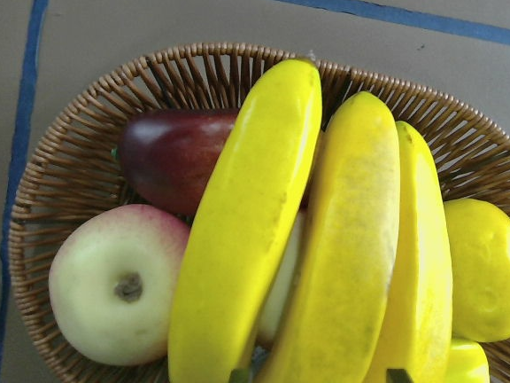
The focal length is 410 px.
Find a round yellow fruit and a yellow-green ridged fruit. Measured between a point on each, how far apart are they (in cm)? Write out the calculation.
Round yellow fruit: at (497, 285), depth ≈ 20.2 cm
Yellow-green ridged fruit: at (249, 206), depth ≈ 16.0 cm
Offset across the image ≈ 12.7 cm
Depth offset = 20.2 - 16.0 = 4.2 cm
Distance = √(offset across the image² + depth offset²) = √(12.7² + 4.2²) = 13.4 cm
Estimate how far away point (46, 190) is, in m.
0.224
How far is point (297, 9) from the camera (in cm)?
26.1
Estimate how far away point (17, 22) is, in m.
0.250
